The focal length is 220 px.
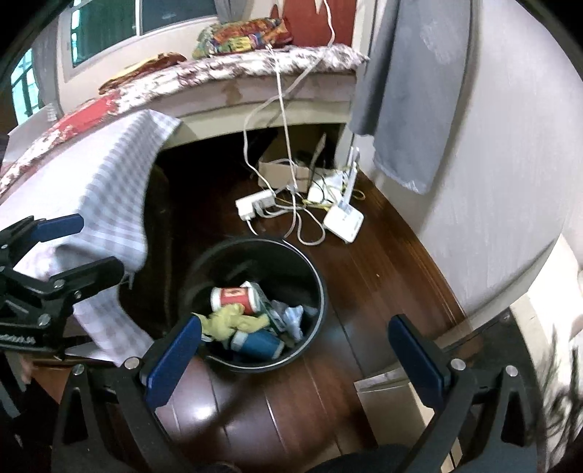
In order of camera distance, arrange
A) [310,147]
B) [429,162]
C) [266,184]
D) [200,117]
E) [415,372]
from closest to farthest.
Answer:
[415,372]
[429,162]
[200,117]
[266,184]
[310,147]

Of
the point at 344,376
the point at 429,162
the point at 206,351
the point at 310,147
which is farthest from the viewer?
the point at 310,147

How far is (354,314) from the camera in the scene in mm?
582

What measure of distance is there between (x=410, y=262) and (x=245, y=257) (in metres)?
0.54

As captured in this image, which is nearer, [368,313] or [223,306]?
[223,306]

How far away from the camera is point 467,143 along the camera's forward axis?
0.37 meters

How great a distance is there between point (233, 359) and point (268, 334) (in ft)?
0.31

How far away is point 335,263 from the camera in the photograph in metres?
0.68

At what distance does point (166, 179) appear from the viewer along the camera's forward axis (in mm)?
619

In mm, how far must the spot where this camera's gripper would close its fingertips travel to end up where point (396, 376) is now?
267

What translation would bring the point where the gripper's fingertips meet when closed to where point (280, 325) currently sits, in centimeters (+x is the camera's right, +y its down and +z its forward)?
(-2.9, 12.2, 32.4)

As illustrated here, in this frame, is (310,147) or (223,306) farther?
(310,147)

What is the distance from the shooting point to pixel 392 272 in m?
0.67

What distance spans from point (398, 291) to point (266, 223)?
489mm

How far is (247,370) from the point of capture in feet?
0.88

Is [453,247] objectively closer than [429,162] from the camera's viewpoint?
No

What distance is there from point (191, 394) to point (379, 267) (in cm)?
65.3

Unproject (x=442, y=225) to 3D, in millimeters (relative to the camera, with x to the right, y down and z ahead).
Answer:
(425, -73, 533)

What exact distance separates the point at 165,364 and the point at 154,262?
0.59 metres

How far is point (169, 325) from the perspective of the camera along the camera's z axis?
1.485 feet

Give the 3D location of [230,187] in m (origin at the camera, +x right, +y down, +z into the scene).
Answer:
(-0.264, -0.266, 0.882)

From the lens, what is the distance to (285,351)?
1.286 ft

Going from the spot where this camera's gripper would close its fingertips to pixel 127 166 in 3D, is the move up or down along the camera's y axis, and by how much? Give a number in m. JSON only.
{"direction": "up", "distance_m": 0.194}

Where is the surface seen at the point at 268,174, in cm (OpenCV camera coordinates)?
(-9.6, -29.4, 81.9)

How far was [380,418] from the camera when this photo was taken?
31.2 centimetres

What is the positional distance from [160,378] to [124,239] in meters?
0.25

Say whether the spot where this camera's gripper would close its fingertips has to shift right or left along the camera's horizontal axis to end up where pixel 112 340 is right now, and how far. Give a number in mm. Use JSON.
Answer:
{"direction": "left", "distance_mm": 233}
